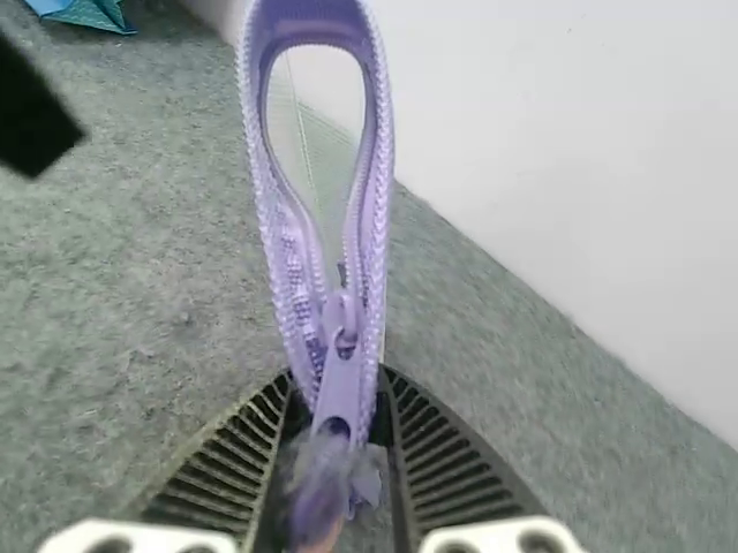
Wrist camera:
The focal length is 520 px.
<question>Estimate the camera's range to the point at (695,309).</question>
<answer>Maybe 39.8 centimeters.</answer>
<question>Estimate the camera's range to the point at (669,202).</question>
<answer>Maybe 37.9 centimeters.</answer>
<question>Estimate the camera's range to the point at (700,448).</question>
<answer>Maybe 39.7 centimeters.</answer>
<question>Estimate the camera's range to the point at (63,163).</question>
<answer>Maybe 34.9 centimeters.</answer>
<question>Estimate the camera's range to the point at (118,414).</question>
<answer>Maybe 25.7 centimeters.</answer>
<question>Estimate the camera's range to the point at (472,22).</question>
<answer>Maybe 40.4 centimeters.</answer>
